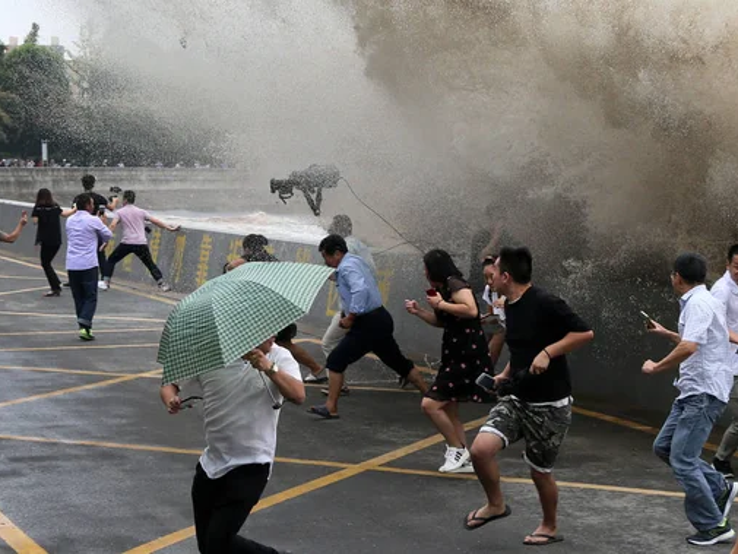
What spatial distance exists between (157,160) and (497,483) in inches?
2374

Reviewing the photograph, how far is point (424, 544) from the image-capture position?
6446mm

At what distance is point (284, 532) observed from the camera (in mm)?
6601

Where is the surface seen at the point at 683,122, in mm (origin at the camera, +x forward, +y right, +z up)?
(9177, 2522, 1243)

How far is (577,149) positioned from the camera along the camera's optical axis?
34.4 ft

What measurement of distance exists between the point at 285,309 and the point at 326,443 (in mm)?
4303

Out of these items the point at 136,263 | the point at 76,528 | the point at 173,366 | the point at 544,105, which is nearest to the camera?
the point at 173,366

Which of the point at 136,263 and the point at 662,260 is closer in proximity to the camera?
the point at 662,260

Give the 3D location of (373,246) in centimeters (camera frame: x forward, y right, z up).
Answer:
(1450, 6, 39)

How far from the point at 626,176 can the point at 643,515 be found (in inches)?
154

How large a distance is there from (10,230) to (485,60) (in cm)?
1519

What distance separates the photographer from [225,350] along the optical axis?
4.50m

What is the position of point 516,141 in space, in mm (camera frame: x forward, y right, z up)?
(11167, 1442, 1328)

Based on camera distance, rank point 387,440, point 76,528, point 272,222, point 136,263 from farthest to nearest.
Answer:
point 272,222
point 136,263
point 387,440
point 76,528

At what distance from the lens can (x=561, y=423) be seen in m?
6.38

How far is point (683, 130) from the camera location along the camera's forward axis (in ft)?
30.3

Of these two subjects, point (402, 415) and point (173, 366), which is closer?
point (173, 366)

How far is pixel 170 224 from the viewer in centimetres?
1792

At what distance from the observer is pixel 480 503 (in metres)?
7.28

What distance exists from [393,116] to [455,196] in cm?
131

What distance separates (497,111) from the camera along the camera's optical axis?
444 inches

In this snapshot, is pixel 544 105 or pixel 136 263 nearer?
pixel 544 105

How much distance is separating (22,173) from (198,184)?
345 inches
